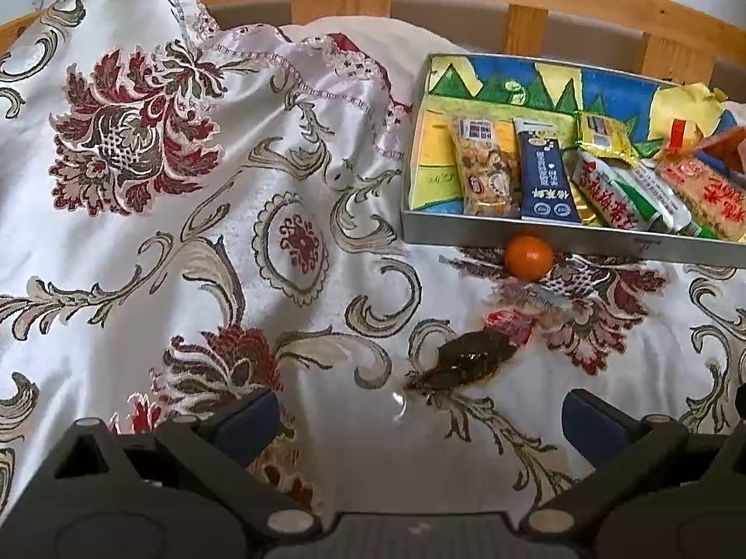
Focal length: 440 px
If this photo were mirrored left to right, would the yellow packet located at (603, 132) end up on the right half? no
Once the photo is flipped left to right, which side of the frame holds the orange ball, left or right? left
